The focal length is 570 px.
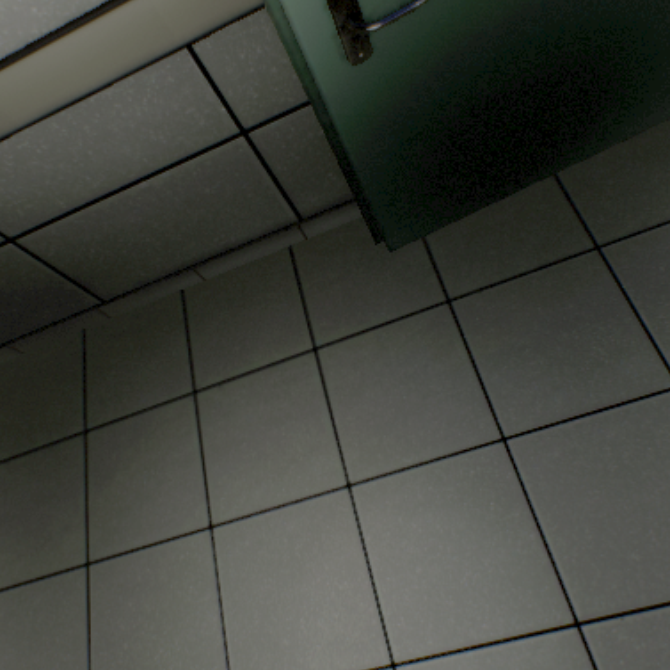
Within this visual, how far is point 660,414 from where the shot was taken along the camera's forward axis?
1.67m

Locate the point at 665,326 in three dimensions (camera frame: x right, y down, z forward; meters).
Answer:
(0.97, -0.03, 1.75)

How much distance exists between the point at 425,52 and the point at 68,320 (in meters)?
1.80

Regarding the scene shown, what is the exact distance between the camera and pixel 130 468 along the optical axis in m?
2.12

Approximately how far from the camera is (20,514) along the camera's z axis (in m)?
2.18

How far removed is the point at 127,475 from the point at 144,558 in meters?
0.31

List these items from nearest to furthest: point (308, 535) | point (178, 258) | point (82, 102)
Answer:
point (82, 102), point (308, 535), point (178, 258)

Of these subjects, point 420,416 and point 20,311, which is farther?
point 20,311

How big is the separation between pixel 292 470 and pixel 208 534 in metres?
0.36

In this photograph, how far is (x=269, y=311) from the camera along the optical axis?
220 cm

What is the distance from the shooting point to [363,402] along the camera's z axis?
1.94 m

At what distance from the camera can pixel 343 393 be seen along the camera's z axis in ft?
6.48

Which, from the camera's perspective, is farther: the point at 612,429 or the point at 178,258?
the point at 178,258

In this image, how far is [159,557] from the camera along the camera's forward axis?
195 centimetres

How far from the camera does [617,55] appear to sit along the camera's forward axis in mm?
1641

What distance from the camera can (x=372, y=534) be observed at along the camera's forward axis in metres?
1.77

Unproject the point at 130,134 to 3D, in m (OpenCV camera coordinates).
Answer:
(-0.62, -0.61, 1.65)

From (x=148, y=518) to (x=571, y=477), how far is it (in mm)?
1399

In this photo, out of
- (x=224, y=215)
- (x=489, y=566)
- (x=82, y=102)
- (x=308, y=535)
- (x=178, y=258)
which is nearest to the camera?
(x=82, y=102)

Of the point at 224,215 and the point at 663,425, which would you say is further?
the point at 224,215

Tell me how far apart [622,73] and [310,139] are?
950 mm

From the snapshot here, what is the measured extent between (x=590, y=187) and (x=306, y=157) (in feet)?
3.22

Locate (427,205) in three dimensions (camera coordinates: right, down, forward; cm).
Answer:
(31, -44, 193)
